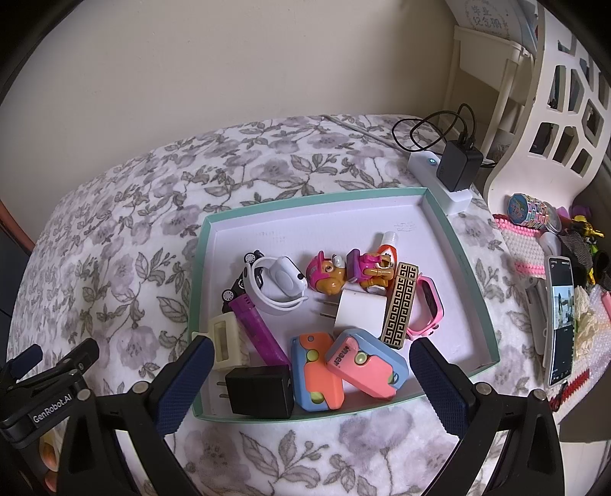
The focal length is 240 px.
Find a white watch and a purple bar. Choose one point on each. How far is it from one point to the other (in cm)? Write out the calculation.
White watch: pixel (283, 271), depth ≈ 21.9 cm
Purple bar: pixel (244, 310), depth ≈ 20.1 cm
Offset in the image plane ≈ 4.8 cm
Depth offset = 21.9 - 20.1 = 1.8 cm
Distance = sqrt(offset in the image plane^2 + depth offset^2) = sqrt(4.8^2 + 1.8^2) = 5.1 cm
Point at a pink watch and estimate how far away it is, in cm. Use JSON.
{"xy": [425, 283], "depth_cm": 22.3}
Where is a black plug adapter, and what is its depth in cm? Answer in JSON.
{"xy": [459, 166], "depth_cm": 23.4}
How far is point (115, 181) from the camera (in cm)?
42.9
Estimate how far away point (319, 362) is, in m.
0.188
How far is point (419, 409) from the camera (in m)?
0.177
